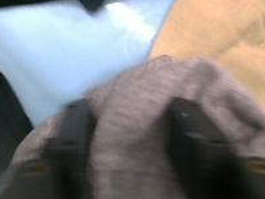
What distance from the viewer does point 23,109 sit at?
0.12 m

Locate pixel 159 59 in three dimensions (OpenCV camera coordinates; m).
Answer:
(0.010, -0.015, 0.108)

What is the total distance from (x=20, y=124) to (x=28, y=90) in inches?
0.57

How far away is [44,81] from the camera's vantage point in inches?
4.69

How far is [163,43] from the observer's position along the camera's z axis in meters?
0.12

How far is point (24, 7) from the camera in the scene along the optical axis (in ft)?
0.38

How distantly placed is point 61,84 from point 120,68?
2.5cm

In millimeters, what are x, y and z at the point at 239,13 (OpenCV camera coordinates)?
(42, -34, 119)

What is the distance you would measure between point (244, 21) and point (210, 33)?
0.56 inches

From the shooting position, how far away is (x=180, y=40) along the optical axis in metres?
0.12

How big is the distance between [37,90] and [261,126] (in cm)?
8.6

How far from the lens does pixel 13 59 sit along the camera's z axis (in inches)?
4.64

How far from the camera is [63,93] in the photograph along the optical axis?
0.393 feet

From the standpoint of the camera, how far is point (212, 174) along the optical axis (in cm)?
7.1
